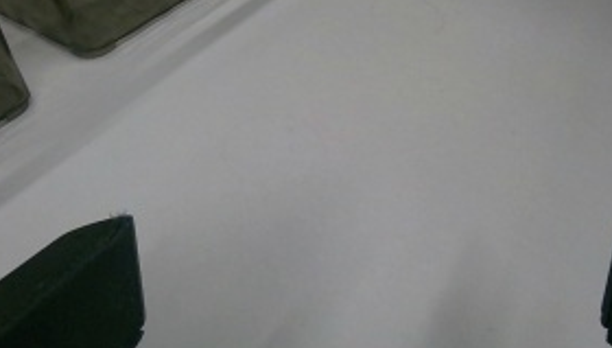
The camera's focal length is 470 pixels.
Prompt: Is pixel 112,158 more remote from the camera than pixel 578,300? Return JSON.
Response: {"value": true}

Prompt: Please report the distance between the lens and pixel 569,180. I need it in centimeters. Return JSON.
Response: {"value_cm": 18.2}

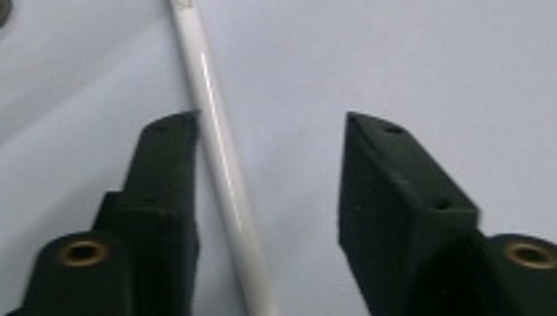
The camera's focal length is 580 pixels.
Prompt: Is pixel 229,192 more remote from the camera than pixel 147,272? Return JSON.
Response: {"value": true}

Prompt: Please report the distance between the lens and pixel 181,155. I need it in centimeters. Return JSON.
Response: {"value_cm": 8.9}

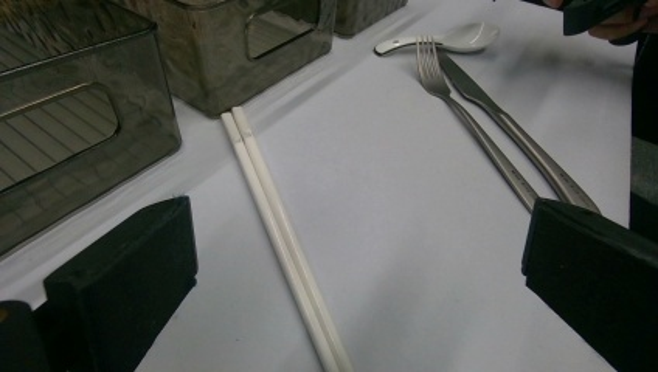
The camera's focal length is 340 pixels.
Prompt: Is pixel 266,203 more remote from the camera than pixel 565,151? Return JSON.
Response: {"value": false}

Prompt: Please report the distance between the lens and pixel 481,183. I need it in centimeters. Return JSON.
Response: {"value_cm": 22.2}

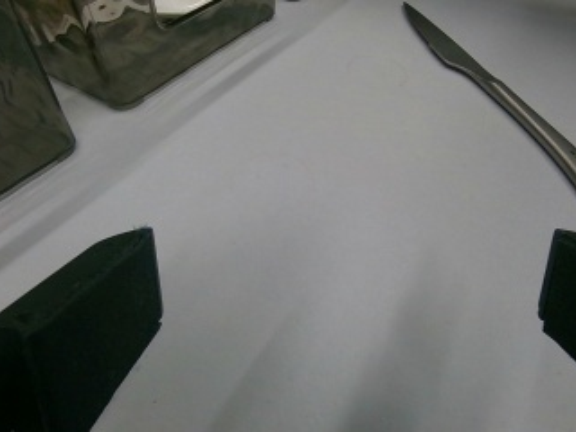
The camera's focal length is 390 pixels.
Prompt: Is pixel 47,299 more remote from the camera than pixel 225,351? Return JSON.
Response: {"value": false}

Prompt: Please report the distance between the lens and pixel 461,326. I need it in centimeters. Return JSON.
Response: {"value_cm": 14.2}

